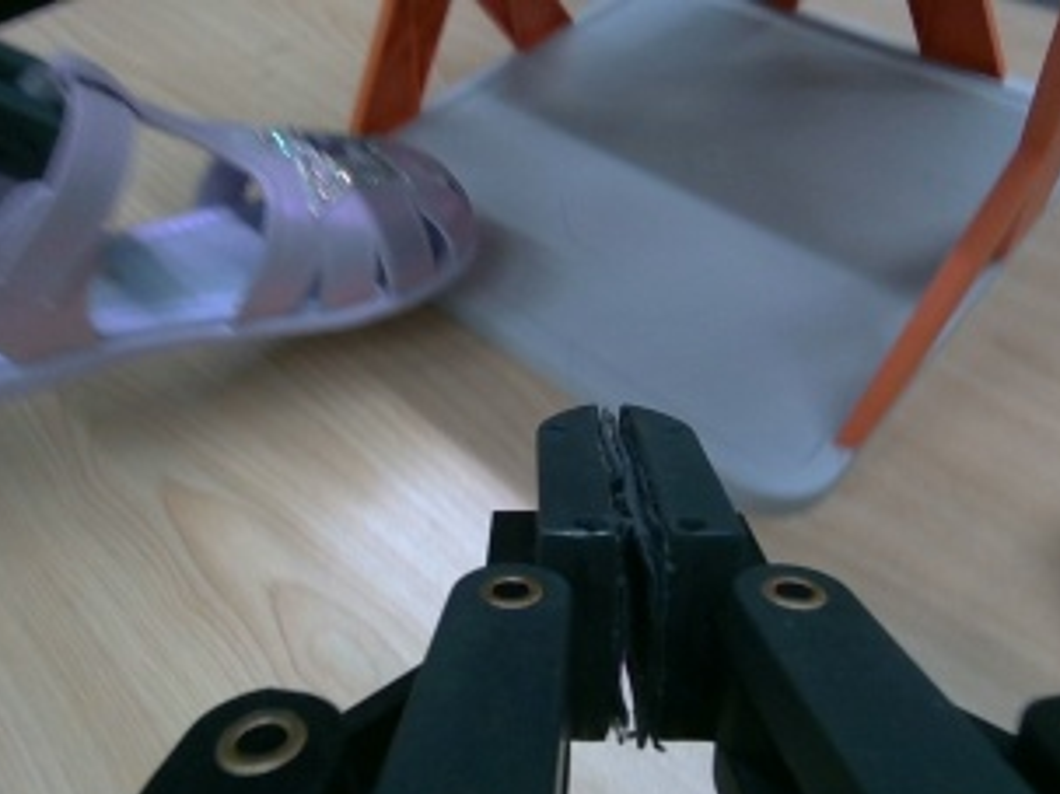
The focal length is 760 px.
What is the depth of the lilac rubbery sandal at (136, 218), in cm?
19.8
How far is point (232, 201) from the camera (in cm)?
23.2
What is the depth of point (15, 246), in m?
0.177
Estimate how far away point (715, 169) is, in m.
0.314
